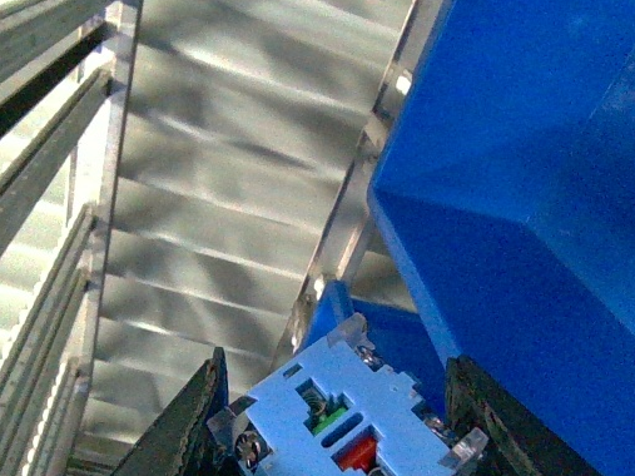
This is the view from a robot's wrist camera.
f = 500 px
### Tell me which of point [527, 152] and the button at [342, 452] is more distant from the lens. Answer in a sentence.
Out of point [527, 152] and the button at [342, 452], the one further from the camera is point [527, 152].

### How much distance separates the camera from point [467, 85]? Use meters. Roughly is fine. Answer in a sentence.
From the viewpoint of this photo, point [467, 85] is 0.46 m away.

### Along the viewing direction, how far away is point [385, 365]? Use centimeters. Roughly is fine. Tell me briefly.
Point [385, 365] lies at roughly 9 cm from the camera.

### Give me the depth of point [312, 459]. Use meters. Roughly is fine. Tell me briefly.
Point [312, 459] sits 0.08 m from the camera.

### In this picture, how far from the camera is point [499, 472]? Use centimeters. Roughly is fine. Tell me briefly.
From the lens, point [499, 472] is about 7 cm away.

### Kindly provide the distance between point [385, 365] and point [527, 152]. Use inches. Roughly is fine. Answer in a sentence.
The segment joining point [385, 365] and point [527, 152] has a length of 18 in.

